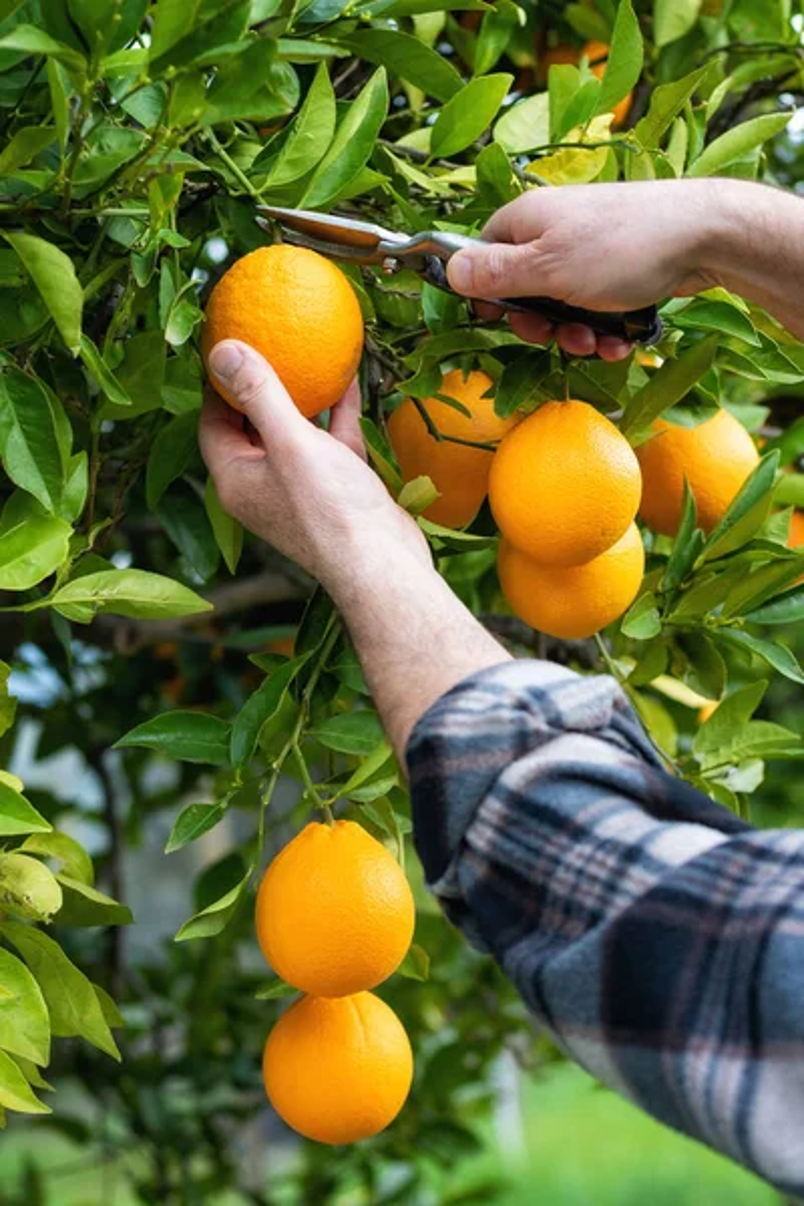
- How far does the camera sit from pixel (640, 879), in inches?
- 37in.
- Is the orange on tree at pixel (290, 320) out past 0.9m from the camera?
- Yes.
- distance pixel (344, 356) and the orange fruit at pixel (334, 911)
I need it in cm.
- 27cm.
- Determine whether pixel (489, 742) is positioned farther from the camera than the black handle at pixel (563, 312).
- No.
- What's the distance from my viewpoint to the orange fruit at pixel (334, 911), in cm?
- 113cm.
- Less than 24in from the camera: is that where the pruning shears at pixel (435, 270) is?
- No.
